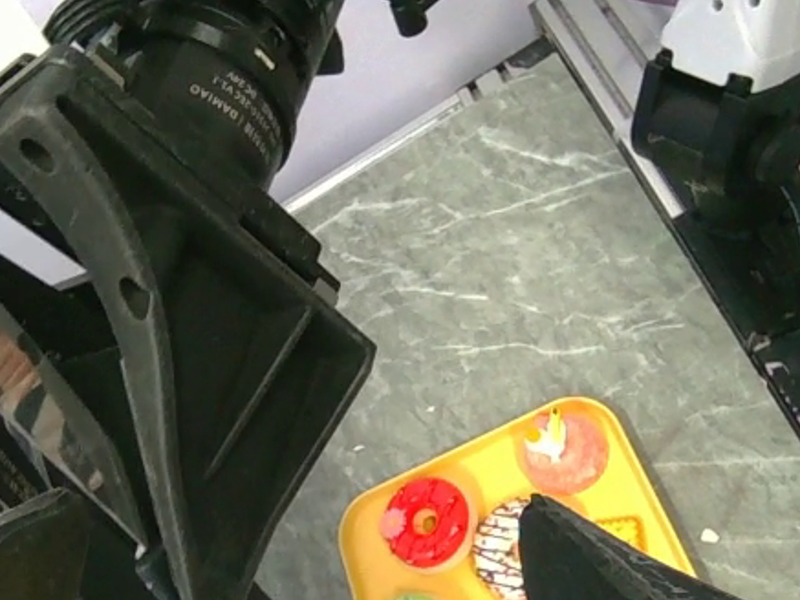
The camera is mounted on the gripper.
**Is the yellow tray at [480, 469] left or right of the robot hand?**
right

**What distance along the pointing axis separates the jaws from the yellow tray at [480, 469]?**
25.1 centimetres

